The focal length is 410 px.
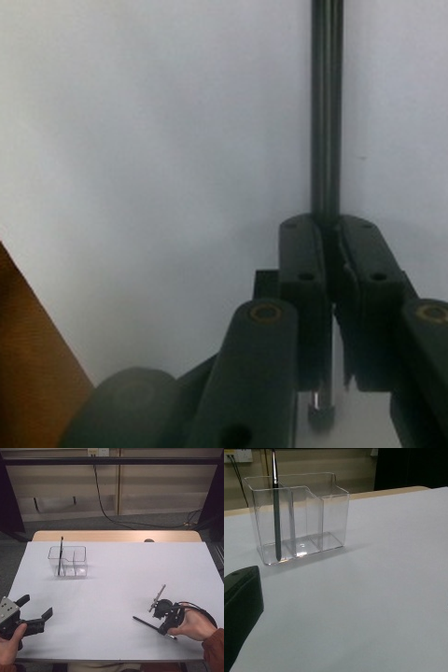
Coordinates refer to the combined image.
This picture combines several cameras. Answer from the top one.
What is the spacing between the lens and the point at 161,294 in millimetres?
123

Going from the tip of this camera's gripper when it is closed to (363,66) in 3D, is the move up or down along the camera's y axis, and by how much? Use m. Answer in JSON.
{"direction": "up", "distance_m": 0.046}

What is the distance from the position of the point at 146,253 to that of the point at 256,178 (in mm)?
39

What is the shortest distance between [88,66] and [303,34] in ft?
0.19

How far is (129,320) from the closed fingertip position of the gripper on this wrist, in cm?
6.1

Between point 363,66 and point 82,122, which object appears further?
point 82,122

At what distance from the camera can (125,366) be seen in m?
0.13

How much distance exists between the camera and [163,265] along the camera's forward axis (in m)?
0.12

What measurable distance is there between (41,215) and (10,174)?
15 millimetres

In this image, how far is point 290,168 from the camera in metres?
0.11

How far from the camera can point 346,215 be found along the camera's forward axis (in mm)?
95

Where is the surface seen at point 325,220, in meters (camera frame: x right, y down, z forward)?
(0.024, -0.001, 0.093)

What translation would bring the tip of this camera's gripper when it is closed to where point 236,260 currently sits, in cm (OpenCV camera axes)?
(-2.3, 0.4, 0.5)

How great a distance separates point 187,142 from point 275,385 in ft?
0.24

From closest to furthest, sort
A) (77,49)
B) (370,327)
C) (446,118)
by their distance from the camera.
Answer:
(370,327)
(446,118)
(77,49)

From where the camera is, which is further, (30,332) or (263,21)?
(30,332)

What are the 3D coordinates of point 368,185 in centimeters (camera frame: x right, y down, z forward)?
(3.8, -1.0, 10.1)

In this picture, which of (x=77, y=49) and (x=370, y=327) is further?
(x=77, y=49)

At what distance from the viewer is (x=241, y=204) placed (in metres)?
0.11

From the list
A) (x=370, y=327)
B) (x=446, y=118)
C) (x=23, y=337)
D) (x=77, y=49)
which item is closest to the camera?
(x=370, y=327)

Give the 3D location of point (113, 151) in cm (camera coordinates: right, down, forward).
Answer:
(-3.0, -2.0, 11.8)

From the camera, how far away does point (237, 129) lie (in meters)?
0.11

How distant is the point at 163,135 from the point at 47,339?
0.14m

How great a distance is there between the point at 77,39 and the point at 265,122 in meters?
0.06

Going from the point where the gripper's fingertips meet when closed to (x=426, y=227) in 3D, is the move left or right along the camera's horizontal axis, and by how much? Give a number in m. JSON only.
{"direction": "right", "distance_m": 0.026}

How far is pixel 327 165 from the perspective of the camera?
0.10 m

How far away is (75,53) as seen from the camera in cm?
11.5
